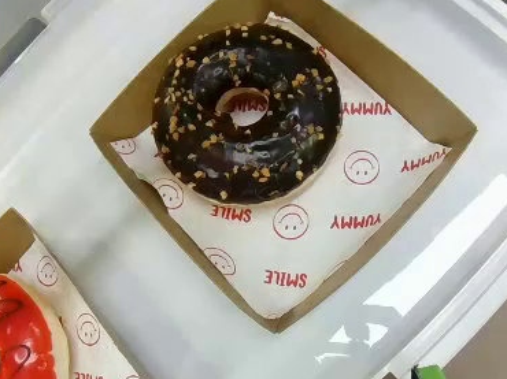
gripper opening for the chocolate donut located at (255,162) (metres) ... 0.090
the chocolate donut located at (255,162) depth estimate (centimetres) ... 22.4
